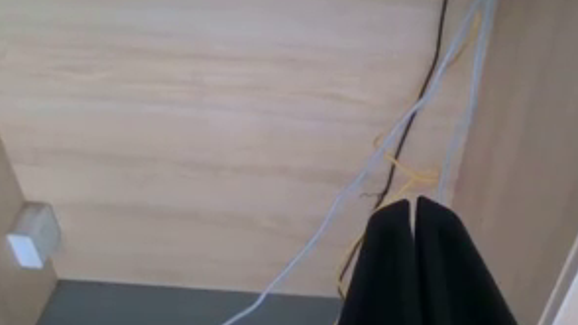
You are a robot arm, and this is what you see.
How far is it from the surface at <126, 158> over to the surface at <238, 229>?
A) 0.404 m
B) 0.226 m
B)
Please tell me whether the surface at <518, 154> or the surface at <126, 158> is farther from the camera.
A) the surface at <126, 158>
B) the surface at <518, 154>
A)
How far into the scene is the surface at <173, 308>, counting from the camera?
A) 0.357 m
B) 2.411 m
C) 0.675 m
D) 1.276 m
D)
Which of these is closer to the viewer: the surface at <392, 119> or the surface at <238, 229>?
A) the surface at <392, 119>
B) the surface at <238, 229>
A)
